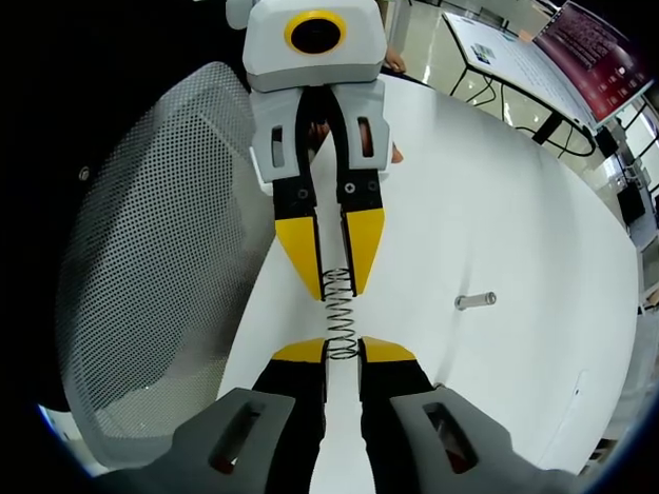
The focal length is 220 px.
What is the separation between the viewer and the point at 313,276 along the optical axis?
0.118m

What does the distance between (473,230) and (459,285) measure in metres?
0.074

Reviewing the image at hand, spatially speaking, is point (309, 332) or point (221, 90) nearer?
point (221, 90)

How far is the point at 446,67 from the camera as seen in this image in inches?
58.63

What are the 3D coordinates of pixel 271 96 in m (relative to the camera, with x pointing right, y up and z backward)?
(-0.036, 0.090, -0.109)

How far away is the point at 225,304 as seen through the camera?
24.2 centimetres

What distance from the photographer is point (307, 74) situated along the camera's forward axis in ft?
0.315

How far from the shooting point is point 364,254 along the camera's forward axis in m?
0.117

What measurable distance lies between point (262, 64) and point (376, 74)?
0.067 meters

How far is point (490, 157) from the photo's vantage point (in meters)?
0.266

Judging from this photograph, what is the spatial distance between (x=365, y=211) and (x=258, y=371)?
0.631 ft

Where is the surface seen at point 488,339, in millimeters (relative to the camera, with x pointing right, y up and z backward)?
(181, -108, -192)

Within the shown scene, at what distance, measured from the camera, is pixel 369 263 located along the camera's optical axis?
4.61 inches

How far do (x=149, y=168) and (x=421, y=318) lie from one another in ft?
0.933

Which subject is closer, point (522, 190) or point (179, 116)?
point (179, 116)

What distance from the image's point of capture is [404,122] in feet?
0.939

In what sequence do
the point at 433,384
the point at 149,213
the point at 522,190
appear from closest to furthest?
the point at 149,213, the point at 433,384, the point at 522,190

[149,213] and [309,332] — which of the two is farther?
[309,332]

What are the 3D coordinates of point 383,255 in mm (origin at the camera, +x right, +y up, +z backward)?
(56, -9, -228)

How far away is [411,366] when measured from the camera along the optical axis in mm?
74

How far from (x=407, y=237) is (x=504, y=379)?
0.226m

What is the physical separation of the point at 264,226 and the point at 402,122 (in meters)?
0.250

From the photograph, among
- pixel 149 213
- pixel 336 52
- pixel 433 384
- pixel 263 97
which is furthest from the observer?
pixel 433 384
